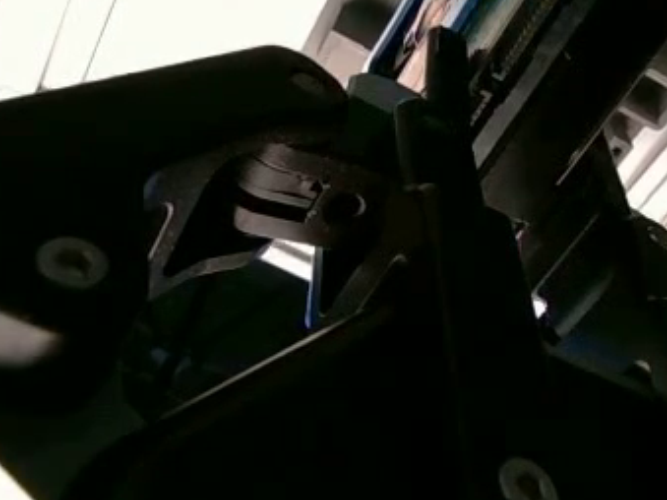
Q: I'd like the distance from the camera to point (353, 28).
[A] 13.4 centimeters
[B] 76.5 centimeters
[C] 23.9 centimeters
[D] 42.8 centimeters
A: D
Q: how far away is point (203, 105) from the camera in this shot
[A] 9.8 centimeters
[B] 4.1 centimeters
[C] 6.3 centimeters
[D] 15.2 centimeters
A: A
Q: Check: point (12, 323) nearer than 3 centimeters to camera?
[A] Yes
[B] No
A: B
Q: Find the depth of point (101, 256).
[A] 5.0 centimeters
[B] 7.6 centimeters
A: B
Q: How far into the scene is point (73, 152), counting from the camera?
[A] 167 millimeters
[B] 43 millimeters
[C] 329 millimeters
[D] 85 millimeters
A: D
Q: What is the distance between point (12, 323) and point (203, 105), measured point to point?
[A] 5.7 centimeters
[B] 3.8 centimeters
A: B
